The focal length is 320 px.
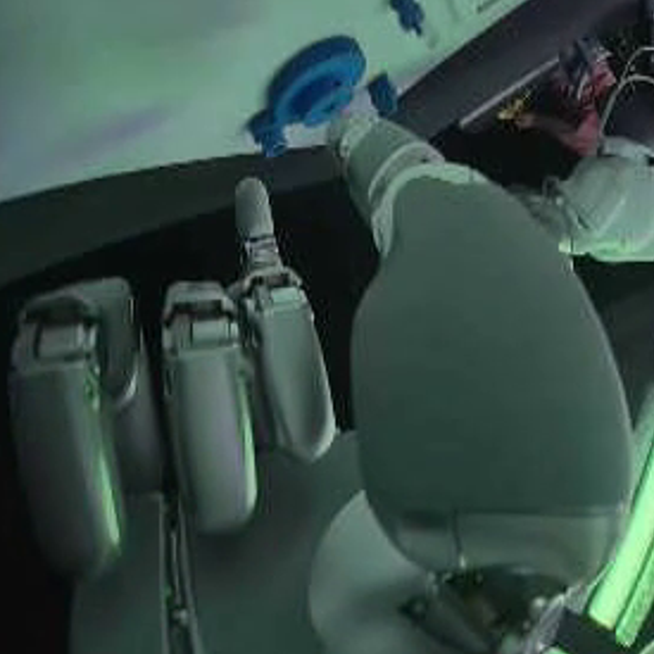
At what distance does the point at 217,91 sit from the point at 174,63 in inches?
1.38

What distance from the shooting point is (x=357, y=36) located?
14.6 cm

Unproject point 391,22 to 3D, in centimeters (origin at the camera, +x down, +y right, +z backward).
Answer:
(-13.9, 3.7, -14.6)

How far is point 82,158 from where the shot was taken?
11.4 centimetres

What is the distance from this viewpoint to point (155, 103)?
11.5cm

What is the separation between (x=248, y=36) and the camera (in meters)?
0.11

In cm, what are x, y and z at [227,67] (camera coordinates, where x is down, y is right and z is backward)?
(-9.1, -4.7, -11.9)

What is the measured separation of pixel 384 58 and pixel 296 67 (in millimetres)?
85

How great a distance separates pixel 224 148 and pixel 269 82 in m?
0.06

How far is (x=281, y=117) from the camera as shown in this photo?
0.552 feet

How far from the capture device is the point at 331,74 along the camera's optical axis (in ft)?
0.48

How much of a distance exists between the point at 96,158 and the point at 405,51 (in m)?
0.20

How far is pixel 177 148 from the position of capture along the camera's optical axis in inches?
6.33

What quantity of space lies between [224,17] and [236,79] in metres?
0.04

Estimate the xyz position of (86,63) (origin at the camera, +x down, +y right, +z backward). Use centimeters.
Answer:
(-6.5, -8.2, -7.3)

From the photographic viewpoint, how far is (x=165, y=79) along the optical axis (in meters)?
0.10

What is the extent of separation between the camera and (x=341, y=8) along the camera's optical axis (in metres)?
0.12
